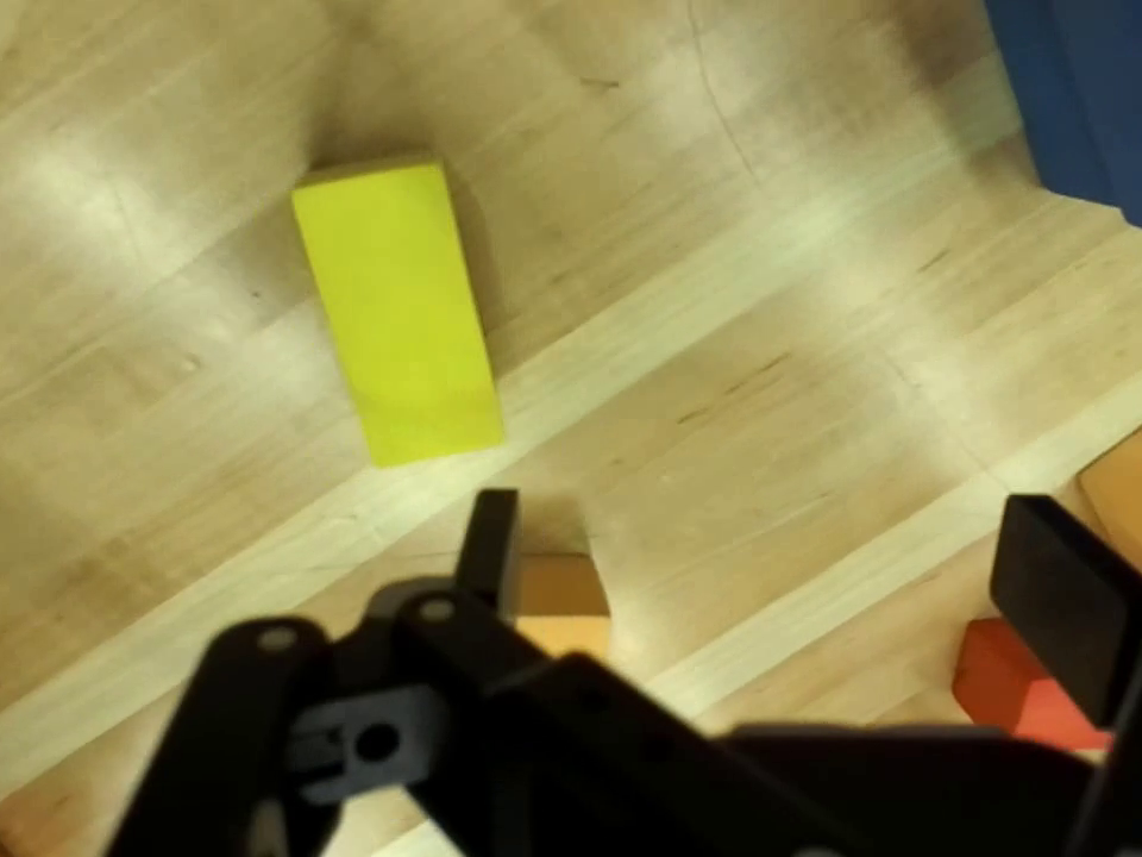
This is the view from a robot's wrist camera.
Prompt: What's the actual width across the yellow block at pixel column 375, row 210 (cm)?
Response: I'd estimate 3.6 centimetres.

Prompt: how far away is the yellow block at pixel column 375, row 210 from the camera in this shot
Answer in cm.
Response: The camera is 20.8 centimetres from the yellow block at pixel column 375, row 210.

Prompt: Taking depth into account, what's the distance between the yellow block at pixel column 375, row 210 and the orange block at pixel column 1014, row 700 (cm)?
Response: Looks like 27.6 centimetres.

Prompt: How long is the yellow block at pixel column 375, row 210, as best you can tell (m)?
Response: Roughly 0.076 metres at its longest.

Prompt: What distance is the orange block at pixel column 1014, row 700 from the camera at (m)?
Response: About 0.317 metres.

